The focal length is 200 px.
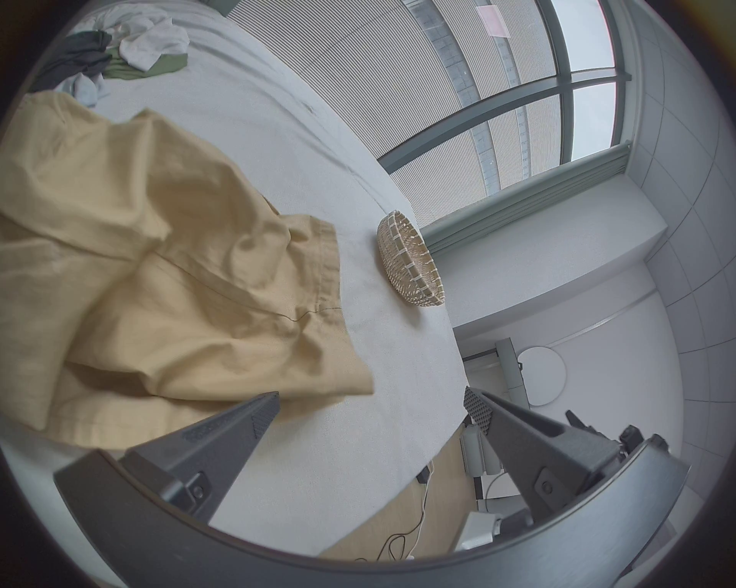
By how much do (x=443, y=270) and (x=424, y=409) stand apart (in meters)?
1.75

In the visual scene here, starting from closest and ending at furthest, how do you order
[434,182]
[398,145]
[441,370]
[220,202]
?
[220,202]
[441,370]
[398,145]
[434,182]

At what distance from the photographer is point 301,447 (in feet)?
0.50

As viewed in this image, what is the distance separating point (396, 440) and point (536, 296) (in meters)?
1.83

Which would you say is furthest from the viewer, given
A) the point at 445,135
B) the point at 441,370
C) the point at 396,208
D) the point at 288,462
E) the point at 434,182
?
the point at 434,182

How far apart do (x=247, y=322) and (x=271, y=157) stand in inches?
11.22

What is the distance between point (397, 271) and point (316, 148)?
0.36 metres

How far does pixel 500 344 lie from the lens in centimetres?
173.9

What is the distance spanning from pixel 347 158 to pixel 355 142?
38.2 cm

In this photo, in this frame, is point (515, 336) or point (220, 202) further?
point (515, 336)

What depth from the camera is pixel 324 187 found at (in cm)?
37.4

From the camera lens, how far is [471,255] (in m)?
1.80

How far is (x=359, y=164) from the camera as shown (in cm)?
67.6

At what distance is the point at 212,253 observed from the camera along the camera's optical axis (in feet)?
0.37

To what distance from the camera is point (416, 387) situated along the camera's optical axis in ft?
1.24

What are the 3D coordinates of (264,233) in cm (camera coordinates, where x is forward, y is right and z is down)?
(13.5, -7.6, -4.5)

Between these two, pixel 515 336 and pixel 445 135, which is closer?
pixel 445 135

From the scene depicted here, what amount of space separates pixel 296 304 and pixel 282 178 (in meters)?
0.23

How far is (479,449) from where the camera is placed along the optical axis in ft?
4.89

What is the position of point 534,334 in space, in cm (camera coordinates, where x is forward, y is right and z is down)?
(181.1, 191.1, 45.2)

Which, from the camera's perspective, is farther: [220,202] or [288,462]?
[288,462]

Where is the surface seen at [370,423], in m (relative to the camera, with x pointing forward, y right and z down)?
(0.237, 0.005, 0.173)

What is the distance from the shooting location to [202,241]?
0.11m
